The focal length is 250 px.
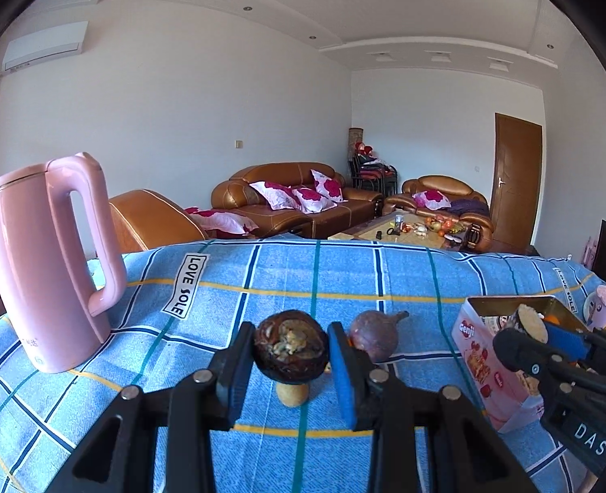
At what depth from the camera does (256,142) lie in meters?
2.63

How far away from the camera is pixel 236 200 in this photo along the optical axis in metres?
2.21

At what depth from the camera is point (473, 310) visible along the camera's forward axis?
0.20 metres

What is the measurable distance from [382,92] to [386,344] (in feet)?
15.25

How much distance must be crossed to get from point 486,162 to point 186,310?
4330 mm

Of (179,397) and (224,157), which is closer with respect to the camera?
(179,397)

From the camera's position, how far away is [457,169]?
3286 millimetres

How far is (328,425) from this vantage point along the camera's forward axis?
5.74 inches

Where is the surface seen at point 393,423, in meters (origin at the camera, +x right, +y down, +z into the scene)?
(0.027, 0.049, 0.054)

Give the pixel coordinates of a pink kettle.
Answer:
(43, 265)

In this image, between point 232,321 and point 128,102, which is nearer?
point 232,321

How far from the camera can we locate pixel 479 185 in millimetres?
3127

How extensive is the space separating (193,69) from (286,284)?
100.26 inches

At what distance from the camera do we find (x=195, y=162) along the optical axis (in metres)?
2.12

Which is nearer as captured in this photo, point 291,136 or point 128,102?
point 128,102

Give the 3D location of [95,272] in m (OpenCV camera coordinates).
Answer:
(-0.365, 0.037, 0.322)

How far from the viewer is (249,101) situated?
7.935 ft

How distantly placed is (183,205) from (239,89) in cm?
141.9
